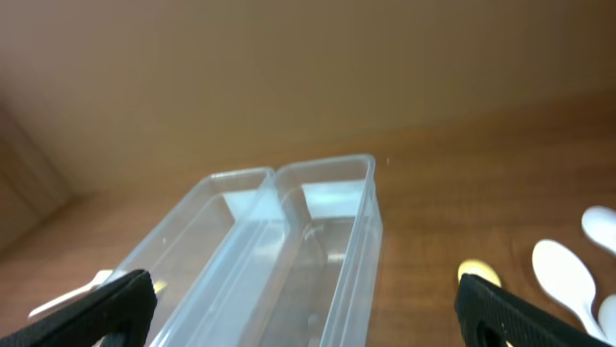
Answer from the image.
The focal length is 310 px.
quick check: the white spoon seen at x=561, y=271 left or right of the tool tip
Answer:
My answer: right.
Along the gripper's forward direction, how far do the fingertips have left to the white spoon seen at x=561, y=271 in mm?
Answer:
138 mm forward.
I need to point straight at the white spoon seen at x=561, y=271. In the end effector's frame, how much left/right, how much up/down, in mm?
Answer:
Shift 221 mm right and 117 mm down.
